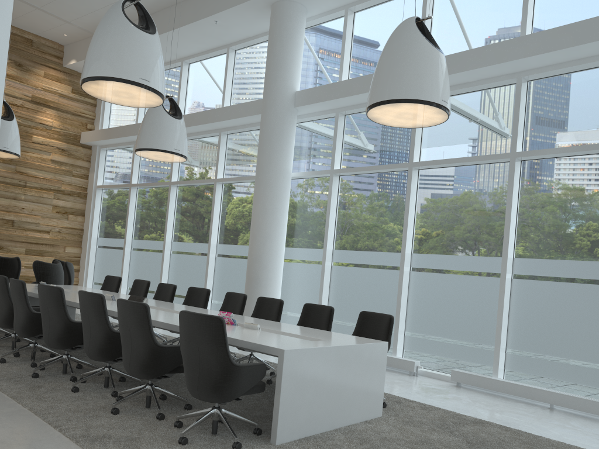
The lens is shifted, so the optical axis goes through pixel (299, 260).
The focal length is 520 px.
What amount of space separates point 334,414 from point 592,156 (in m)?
4.62

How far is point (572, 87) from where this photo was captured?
662 cm

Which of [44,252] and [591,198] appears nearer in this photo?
[591,198]

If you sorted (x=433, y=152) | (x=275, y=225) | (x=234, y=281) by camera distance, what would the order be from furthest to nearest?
(x=234, y=281)
(x=275, y=225)
(x=433, y=152)

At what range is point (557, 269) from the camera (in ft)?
21.5

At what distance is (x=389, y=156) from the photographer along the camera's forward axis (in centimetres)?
852

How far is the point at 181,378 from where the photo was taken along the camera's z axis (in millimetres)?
5907

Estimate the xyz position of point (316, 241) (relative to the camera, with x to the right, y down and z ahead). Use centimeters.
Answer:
(31, -35, 945)

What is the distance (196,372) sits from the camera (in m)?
3.89

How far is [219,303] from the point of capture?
1106 centimetres

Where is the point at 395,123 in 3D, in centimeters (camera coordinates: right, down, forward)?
(107, -152, 578)

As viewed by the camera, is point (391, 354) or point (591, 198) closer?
point (591, 198)

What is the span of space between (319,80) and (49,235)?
834 cm

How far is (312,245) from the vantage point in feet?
31.2

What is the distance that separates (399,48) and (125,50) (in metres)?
2.77

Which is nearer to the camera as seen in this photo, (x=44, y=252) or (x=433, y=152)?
(x=433, y=152)

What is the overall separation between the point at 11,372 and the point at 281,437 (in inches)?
128

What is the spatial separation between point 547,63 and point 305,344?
501 cm

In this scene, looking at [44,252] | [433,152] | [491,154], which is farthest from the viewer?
[44,252]

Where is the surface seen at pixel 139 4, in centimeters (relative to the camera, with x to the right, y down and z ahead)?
(-175, -280, 568)

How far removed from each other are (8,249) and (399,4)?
10608 millimetres

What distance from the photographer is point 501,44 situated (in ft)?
22.2

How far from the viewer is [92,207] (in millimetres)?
14087
